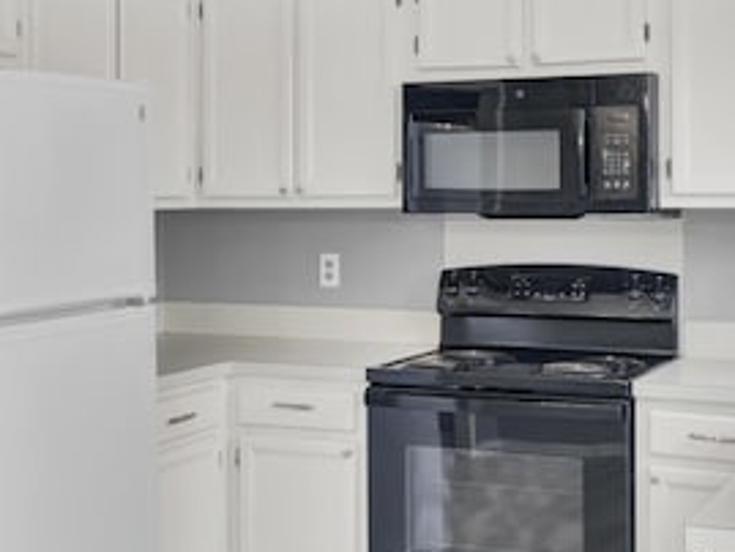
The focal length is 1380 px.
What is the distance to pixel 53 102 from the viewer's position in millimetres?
3027

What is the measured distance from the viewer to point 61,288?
3.08 meters

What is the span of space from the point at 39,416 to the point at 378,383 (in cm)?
116

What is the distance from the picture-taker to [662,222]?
411cm

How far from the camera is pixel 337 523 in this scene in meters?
3.98

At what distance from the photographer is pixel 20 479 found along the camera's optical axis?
295 centimetres

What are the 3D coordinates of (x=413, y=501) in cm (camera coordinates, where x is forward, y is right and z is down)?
(387, 13, 62)

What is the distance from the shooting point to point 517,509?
146 inches

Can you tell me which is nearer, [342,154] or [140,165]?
[140,165]

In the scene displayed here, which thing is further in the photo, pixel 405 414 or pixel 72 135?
pixel 405 414

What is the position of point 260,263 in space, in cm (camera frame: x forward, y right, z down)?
(472, -36, -4)

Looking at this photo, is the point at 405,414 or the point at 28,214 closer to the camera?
the point at 28,214

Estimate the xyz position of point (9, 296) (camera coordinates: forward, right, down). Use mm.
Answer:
(2915, -756, 43)

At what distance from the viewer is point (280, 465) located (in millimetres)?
4043

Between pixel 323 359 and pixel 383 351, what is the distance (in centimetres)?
24

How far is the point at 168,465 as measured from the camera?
3825 mm

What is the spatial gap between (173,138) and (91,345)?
4.00 feet

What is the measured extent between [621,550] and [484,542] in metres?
0.37

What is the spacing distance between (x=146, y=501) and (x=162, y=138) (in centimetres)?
125

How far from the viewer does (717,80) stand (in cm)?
375

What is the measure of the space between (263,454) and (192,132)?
1.05 meters
